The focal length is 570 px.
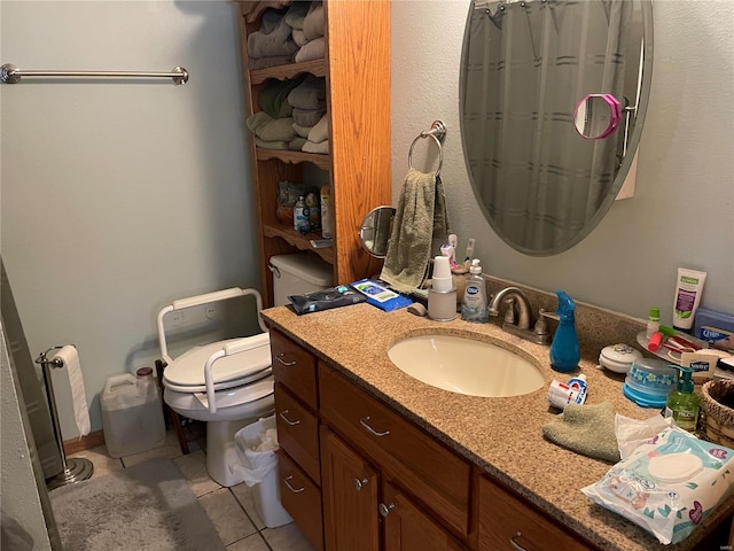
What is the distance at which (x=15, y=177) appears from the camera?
2.04 m

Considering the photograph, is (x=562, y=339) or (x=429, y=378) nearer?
(x=562, y=339)

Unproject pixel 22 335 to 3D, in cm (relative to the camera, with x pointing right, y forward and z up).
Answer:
(-124, 204, -22)

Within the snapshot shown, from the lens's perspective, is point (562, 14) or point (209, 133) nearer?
point (562, 14)

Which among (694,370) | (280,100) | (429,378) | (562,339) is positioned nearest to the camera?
(694,370)

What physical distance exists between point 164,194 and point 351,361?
1376mm

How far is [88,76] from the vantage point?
205 centimetres

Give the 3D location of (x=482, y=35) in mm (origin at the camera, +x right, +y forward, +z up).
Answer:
(297, 1457, 619)

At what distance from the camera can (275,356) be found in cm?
166

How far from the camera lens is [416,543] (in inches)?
46.9

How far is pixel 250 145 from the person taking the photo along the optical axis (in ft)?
7.70

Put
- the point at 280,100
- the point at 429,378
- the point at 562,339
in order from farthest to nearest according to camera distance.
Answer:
the point at 280,100 → the point at 429,378 → the point at 562,339

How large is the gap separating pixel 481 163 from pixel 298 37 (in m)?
0.79

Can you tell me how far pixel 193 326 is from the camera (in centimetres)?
251

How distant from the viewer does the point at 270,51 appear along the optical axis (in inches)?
79.3

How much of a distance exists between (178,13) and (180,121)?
0.40 meters

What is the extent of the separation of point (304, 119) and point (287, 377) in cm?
88

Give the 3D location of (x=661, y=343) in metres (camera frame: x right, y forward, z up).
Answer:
(0.59, 1.13, -0.14)

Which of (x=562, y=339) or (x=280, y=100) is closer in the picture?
(x=562, y=339)

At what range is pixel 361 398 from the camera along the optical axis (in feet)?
4.17

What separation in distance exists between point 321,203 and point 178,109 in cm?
74

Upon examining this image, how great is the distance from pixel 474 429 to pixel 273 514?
45.7 inches

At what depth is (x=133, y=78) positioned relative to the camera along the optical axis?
214 centimetres
